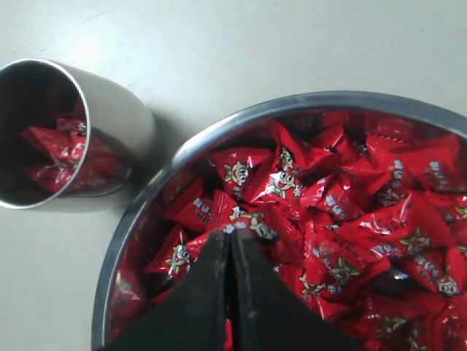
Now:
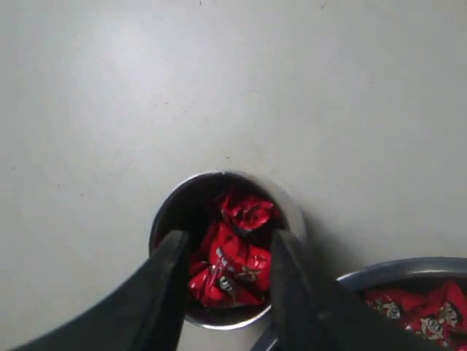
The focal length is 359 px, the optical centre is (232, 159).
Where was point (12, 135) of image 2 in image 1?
out of view
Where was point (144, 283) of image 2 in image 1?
on the gripper
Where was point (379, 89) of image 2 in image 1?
out of view
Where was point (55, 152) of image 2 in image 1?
out of view
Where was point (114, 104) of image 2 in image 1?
out of view
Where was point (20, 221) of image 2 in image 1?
out of view
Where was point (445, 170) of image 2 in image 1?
[276, 40]
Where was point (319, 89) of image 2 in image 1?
out of view
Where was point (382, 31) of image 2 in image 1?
out of view
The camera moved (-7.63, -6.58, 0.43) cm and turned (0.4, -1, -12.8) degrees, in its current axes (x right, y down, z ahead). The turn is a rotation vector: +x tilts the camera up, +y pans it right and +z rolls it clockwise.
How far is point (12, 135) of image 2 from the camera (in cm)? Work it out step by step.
Same point in image 1: out of view, so can't triangulate
Estimated depth ≈ 28.6 cm
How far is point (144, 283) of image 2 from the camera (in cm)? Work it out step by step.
Same point in image 1: it moves with the camera, so can't triangulate
Estimated depth ≈ 8.3 cm
